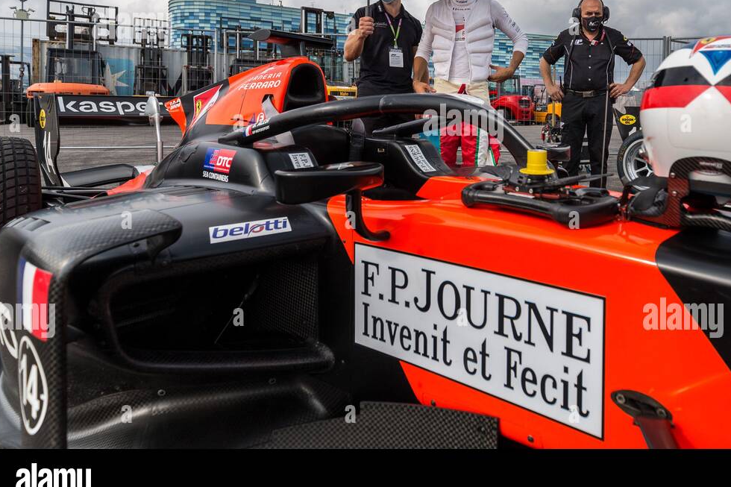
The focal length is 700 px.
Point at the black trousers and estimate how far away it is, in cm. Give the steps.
Pixel: (591, 125)
Edges: (583, 98), (593, 186)
Size in the image = sqrt((593 - 583)^2 + (186 - 98)^2) = 89 px
Real size ≈ 58.6 cm
Distance = focal length * real size / size in the image = 700 * 58.6 / 89 = 460.9 cm
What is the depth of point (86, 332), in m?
1.712
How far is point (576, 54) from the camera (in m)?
4.619
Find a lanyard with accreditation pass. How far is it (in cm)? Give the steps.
Pixel: (395, 46)
Edges: (388, 13), (396, 66)
Size in the image = sqrt((396 - 388)^2 + (66 - 13)^2) = 54 px
Real size ≈ 28.6 cm
Distance = focal length * real size / size in the image = 700 * 28.6 / 54 = 370.7 cm
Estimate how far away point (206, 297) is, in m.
2.006
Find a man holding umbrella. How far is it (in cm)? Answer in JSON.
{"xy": [384, 44], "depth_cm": 368.4}
